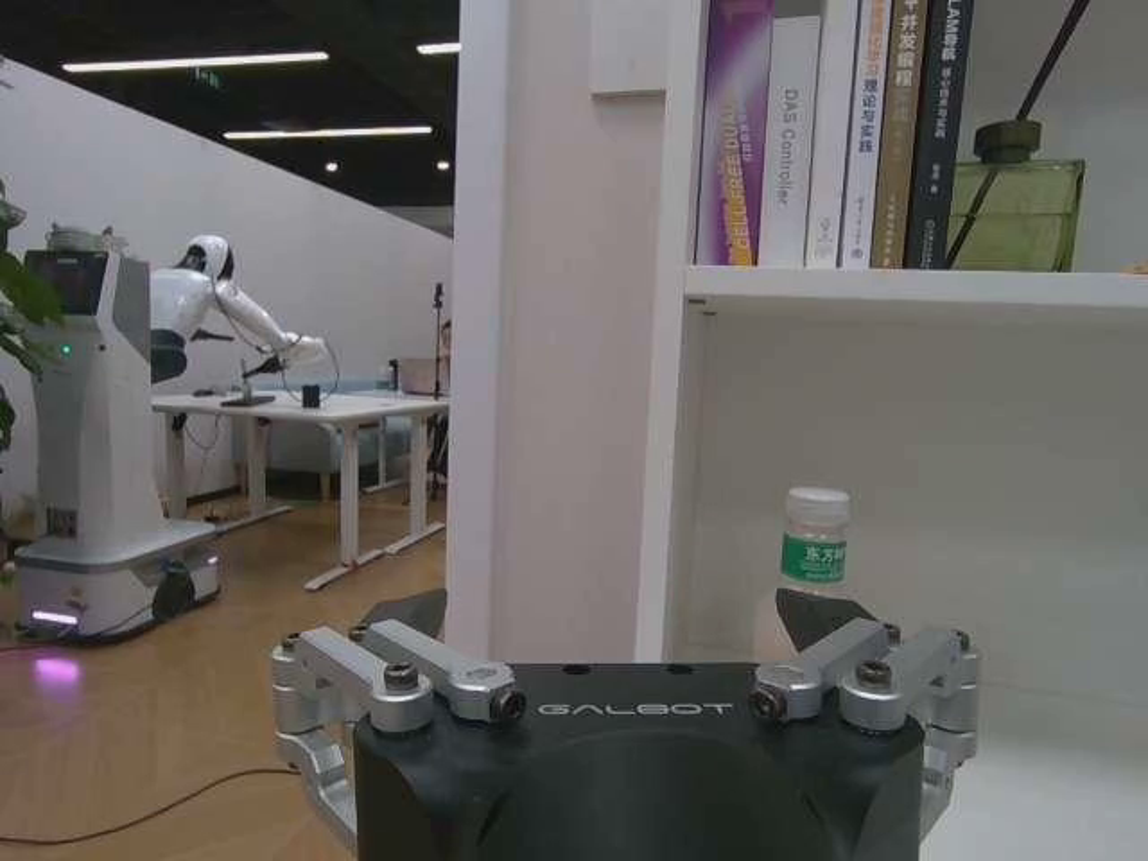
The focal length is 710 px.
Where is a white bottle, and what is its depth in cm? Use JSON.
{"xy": [815, 510], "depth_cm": 45.6}
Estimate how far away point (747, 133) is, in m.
0.479
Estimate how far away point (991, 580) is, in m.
0.639
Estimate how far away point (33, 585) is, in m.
2.300
